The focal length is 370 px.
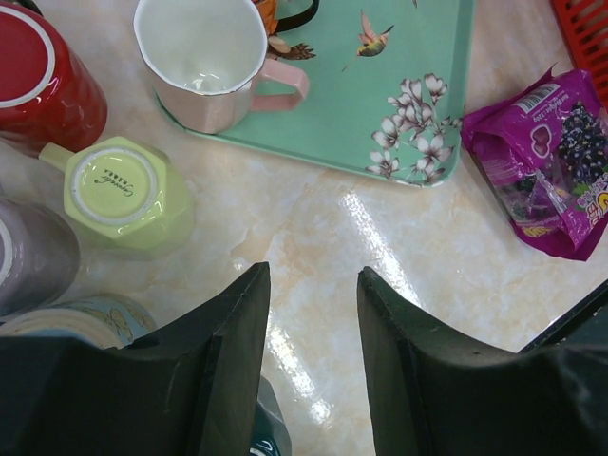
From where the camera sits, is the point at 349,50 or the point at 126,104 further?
the point at 349,50

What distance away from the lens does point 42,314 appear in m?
0.206

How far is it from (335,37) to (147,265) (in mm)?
293

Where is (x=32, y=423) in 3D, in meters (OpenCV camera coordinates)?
(-0.024, 0.017, 0.032)

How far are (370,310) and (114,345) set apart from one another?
170 mm

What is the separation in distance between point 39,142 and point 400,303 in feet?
0.986

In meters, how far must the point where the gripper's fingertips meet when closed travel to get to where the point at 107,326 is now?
0.143

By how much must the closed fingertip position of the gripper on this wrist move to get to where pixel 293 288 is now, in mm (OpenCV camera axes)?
(-16, 37, 203)

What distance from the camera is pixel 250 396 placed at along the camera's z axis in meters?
0.113

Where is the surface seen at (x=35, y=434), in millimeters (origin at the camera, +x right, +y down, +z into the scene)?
(-24, 18, 33)

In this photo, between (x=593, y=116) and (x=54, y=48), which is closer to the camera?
(x=54, y=48)

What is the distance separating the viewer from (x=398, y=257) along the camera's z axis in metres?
0.381

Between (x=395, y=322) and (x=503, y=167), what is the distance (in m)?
0.332

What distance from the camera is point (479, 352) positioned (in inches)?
2.64

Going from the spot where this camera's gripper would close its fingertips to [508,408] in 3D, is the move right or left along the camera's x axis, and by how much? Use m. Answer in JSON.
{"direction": "right", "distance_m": 0.021}

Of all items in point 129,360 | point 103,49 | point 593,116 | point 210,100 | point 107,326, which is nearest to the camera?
point 129,360

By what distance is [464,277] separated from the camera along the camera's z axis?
0.396m

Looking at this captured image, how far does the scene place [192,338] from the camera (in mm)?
77

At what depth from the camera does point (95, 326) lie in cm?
21.1

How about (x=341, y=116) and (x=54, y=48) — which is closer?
(x=54, y=48)

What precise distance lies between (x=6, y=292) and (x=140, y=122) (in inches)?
6.93

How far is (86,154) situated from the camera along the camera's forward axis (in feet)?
0.721

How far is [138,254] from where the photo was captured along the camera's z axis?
0.279m

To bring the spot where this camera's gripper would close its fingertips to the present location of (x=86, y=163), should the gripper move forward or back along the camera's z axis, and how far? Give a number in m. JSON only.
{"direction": "forward", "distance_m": 0.069}

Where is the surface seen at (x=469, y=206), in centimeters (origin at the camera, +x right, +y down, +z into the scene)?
(17.7, -2.4, 40.6)

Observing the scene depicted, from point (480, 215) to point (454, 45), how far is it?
195 millimetres

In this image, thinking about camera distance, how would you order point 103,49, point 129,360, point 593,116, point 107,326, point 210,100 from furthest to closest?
point 593,116, point 103,49, point 210,100, point 107,326, point 129,360
